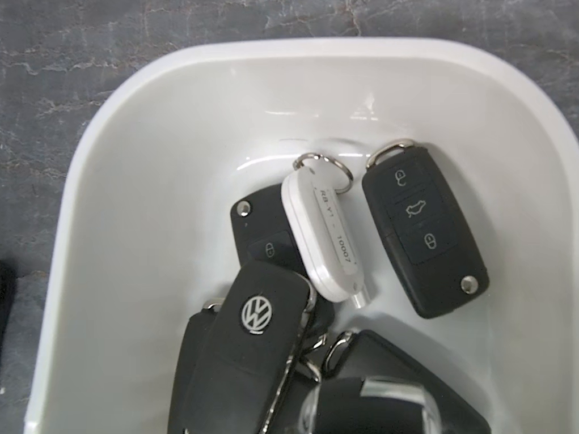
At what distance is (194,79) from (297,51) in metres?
0.039

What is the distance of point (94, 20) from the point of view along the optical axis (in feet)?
0.800

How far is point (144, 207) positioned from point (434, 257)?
0.116 m

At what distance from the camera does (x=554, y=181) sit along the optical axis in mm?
94

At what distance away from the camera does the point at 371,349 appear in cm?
14.7

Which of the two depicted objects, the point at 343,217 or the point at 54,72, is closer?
the point at 343,217

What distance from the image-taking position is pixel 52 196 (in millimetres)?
240

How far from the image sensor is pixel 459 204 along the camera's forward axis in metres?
0.153

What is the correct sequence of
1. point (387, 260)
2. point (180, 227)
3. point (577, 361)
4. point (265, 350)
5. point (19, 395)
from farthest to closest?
point (19, 395)
point (180, 227)
point (387, 260)
point (265, 350)
point (577, 361)

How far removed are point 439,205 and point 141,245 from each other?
120 mm

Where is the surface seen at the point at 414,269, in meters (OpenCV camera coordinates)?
(0.050, 0.020, 0.144)

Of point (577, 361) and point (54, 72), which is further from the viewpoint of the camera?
point (54, 72)

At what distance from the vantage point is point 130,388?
6.60 inches

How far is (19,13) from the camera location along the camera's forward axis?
265 mm

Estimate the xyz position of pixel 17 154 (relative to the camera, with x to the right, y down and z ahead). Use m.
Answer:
(-0.150, -0.033, 0.252)

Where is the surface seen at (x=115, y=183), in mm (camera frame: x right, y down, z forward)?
(-60, -11, 153)

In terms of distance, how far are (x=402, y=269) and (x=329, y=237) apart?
0.031 m

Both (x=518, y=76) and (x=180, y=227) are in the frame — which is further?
(x=180, y=227)

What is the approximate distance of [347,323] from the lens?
0.166m

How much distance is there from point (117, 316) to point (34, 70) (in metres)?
0.169

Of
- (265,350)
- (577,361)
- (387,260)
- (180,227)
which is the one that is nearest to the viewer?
(577,361)

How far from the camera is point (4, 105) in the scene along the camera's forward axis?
10.26 inches

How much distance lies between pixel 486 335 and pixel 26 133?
0.266 metres
